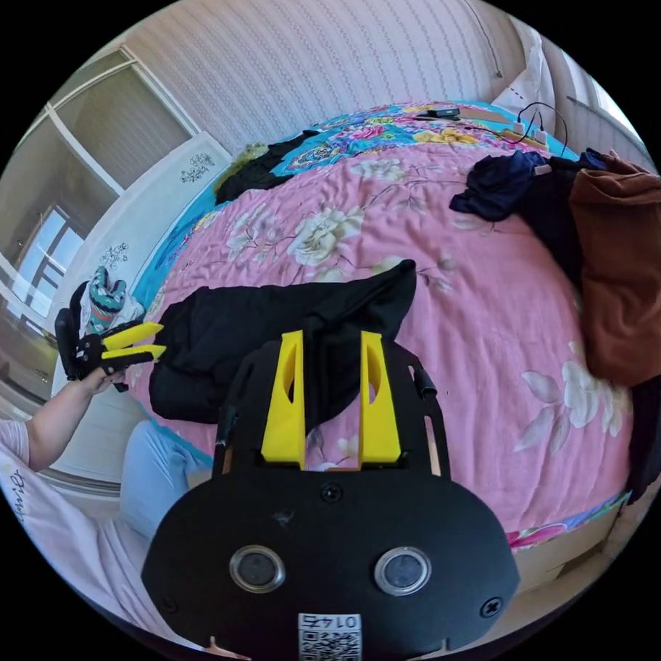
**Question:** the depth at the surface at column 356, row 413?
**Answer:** ~24.7 cm

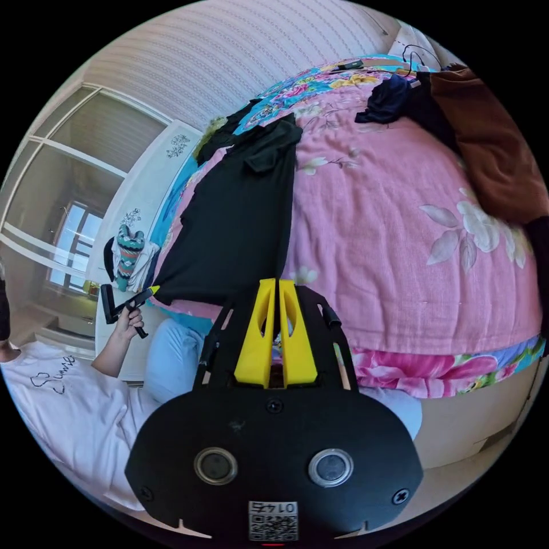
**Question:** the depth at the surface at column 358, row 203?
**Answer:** ~23.6 cm

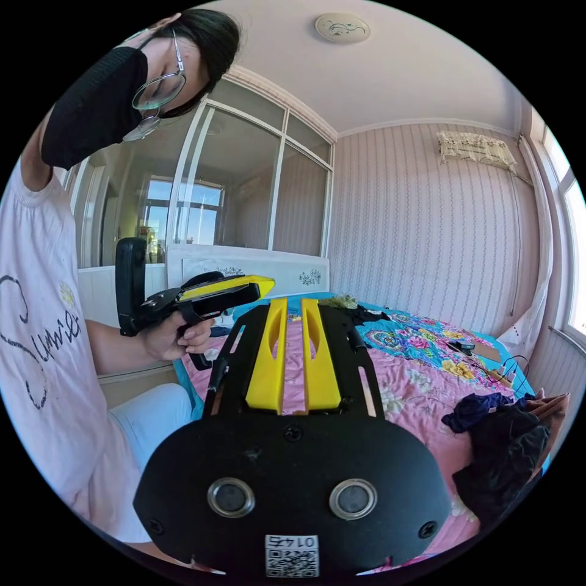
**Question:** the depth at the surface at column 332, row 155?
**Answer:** ~238.0 cm

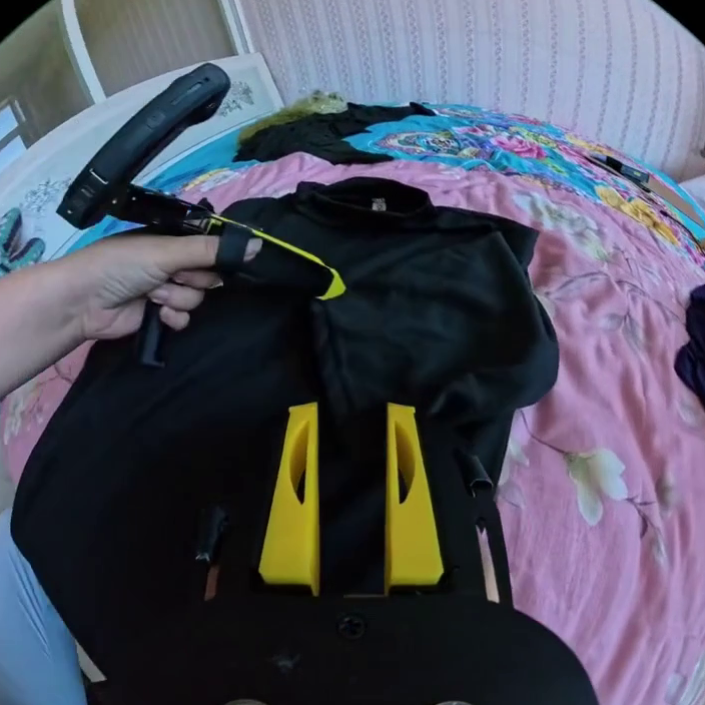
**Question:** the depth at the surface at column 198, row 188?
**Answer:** ~73.9 cm

